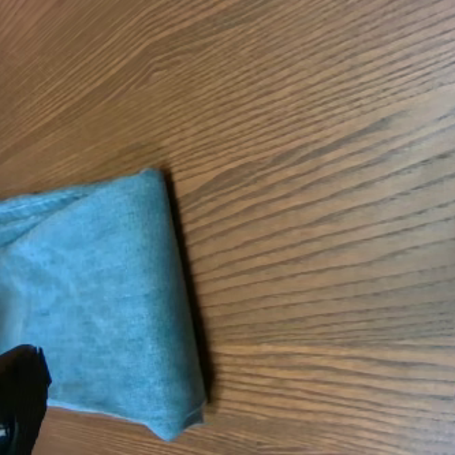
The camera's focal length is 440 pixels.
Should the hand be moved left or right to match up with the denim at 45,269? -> Hmm, left.
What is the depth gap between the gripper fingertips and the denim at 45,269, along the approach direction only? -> Close to 270 mm.
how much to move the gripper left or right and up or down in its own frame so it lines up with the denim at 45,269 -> Move the gripper 191 mm to the left and 148 mm down.
